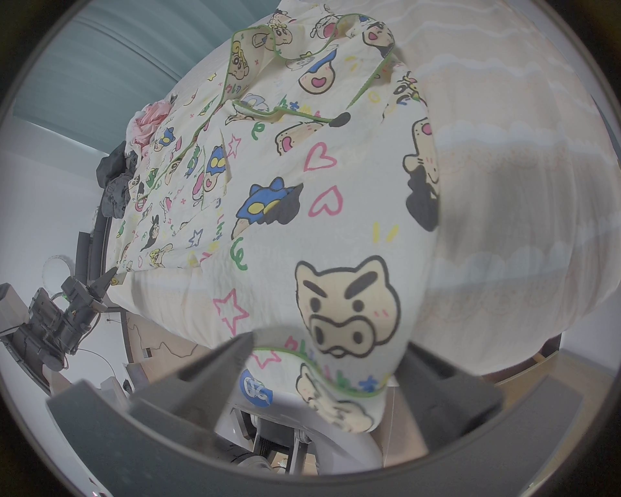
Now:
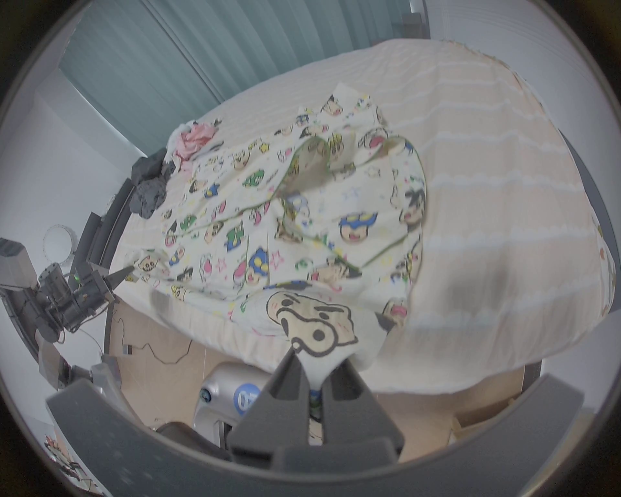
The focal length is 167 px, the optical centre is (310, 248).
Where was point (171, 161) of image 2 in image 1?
[131, 151]
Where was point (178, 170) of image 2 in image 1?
[140, 157]
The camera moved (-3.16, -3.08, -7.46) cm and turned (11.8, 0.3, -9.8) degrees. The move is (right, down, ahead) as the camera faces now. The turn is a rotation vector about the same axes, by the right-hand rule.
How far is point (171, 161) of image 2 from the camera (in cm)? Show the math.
Match in image 1: (131, 151)
Lens distortion: too large to triangulate
Depth by eye ~ 54.7 cm
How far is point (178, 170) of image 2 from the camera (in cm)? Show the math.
Match in image 1: (140, 157)
Lens distortion: too large to triangulate
Depth by eye ~ 56.7 cm
